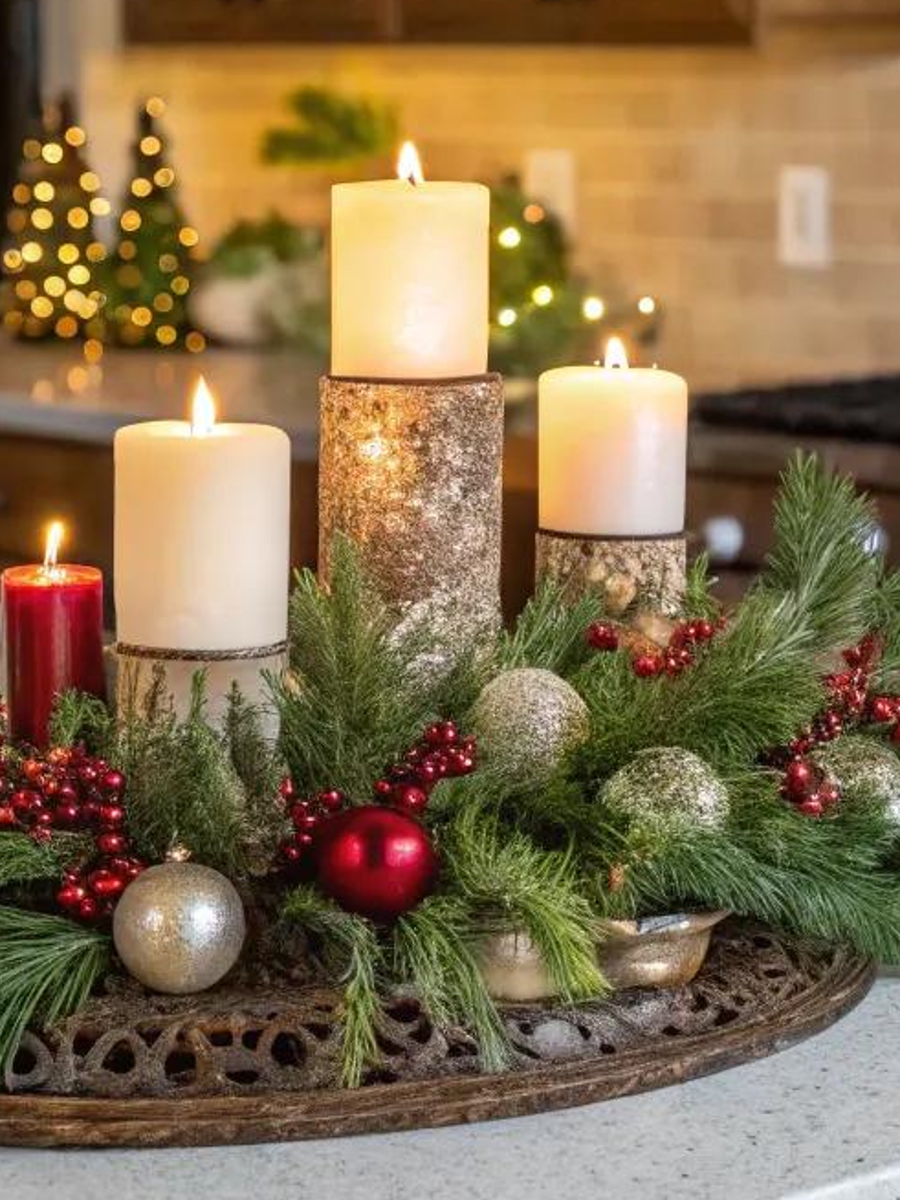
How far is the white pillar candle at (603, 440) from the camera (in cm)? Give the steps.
Endpoints: (617, 342), (617, 540)
Real size ≈ 9.0 cm
Size in pixels = 540 - 342 = 198 px
Focal length ≈ 3440 px
Distance = focal length * real size / size in pixels = 3440 * 9.0 / 198 = 156.4 cm
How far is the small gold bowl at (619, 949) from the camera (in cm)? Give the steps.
Endpoints: (480, 971), (709, 949)
Real size ≈ 9.4 cm
Size in pixels = sqrt((709 - 480)^2 + (971 - 949)^2) = 230 px
Distance = focal length * real size / size in pixels = 3440 * 9.4 / 230 = 140.6 cm
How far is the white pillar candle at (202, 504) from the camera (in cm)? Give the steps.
Endpoints: (202, 384), (202, 655)
Real size ≈ 11.2 cm
Size in pixels = 655 - 384 = 271 px
Distance = focal length * real size / size in pixels = 3440 * 11.2 / 271 = 142.2 cm
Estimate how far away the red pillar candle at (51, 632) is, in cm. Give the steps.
Endpoints: (43, 538), (47, 740)
Real size ≈ 8.7 cm
Size in pixels = sqrt((47 - 43)^2 + (740 - 538)^2) = 202 px
Distance = focal length * real size / size in pixels = 3440 * 8.7 / 202 = 148.2 cm
